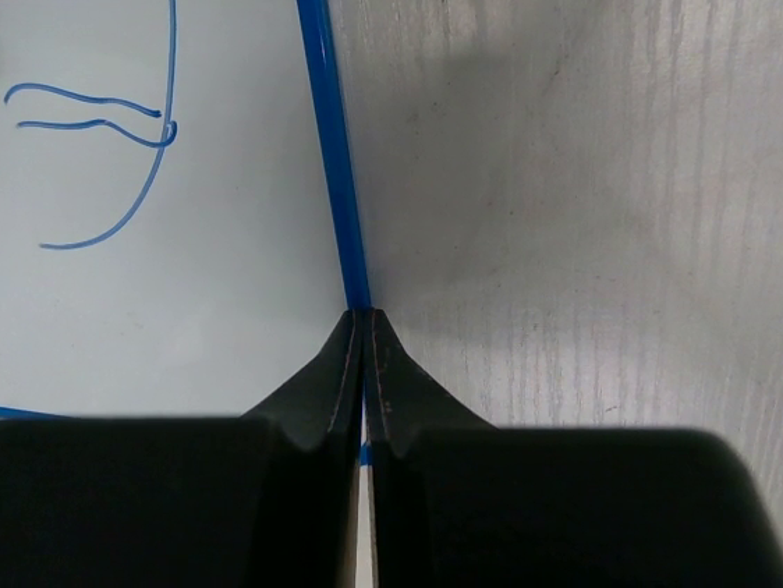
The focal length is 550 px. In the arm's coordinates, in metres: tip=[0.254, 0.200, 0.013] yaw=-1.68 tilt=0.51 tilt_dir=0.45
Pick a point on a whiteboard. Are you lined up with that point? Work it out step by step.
Whiteboard: pixel (179, 289)
Going straight down, the gripper lands at: (368, 315)
Gap right in the picture ≈ -0.061 m
Gap up in the picture ≈ 0.000 m
Picture right, in the arm's axes = (cos(yaw), sin(yaw)) = (cos(-1.68), sin(-1.68)) = (-0.109, -0.994)
Picture up, in the arm's axes = (-sin(yaw), cos(yaw)) = (0.994, -0.109)
Move = gap right · picture right + gap up · picture up = -0.061 · (-0.109, -0.994) + 0.000 · (0.994, -0.109) = (0.007, 0.061) m
Target = tip + move = (0.254, 0.200) + (0.007, 0.061) = (0.261, 0.261) m
Length of the move = √(0.007² + 0.061²) = 0.061 m
Lined up (within 0.02 m)? 0.061 ≥ 0.02, so no
